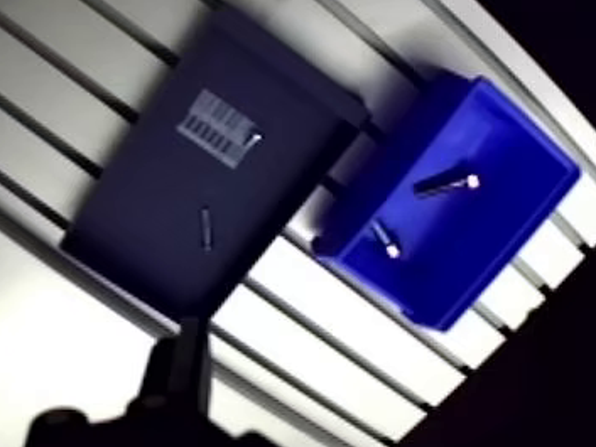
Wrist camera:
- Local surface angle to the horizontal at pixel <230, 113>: 2°
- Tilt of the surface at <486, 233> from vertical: 5°
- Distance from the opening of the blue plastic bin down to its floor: 0.073m
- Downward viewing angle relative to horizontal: 70°
